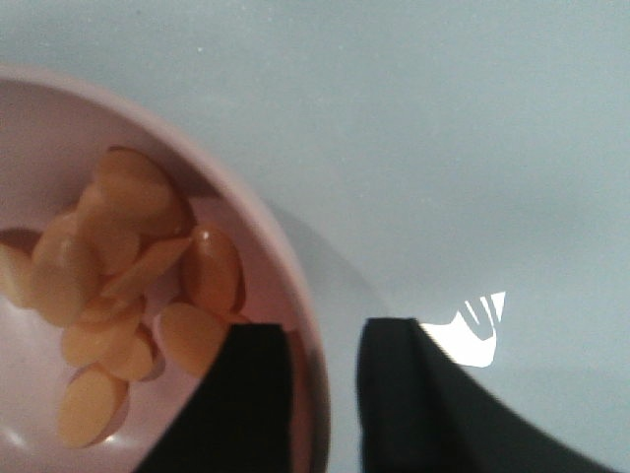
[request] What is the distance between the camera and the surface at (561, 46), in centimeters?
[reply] That's 12.9 cm.
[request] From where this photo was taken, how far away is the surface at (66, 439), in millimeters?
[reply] Its depth is about 153 mm.
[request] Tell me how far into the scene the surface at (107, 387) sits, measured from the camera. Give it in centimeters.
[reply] 15.3 cm from the camera.
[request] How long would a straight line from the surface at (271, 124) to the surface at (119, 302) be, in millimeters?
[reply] Close to 72 mm.
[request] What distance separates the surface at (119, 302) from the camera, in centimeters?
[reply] Around 14.9 cm.
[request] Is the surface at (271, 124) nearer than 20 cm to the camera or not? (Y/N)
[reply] Y
